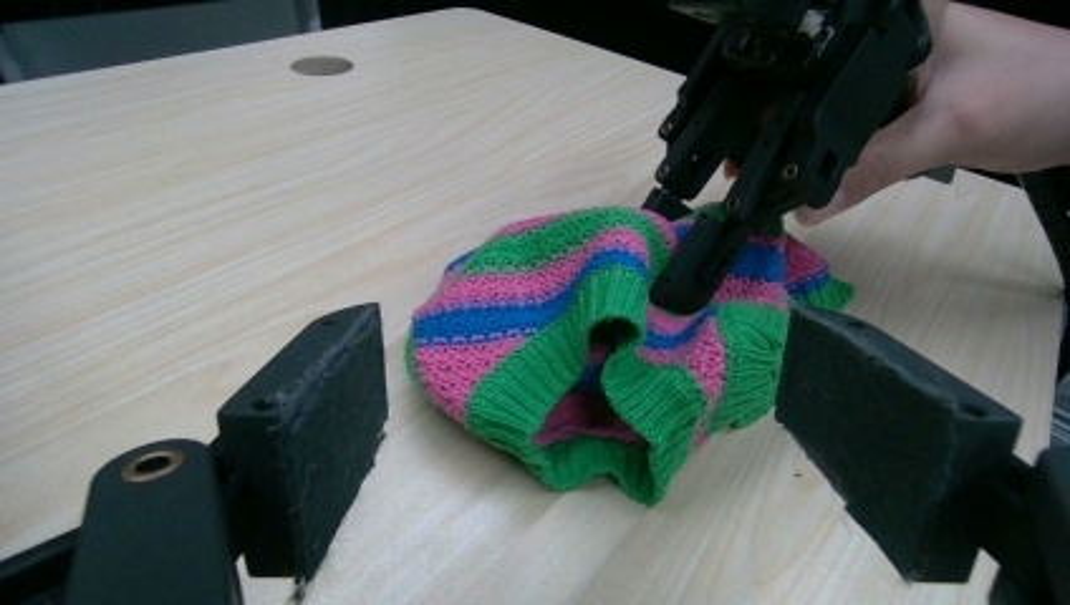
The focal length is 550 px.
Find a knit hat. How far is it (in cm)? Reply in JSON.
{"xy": [622, 361], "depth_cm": 17.0}
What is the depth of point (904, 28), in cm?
17.4
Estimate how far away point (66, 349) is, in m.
0.207
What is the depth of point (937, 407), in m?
0.066
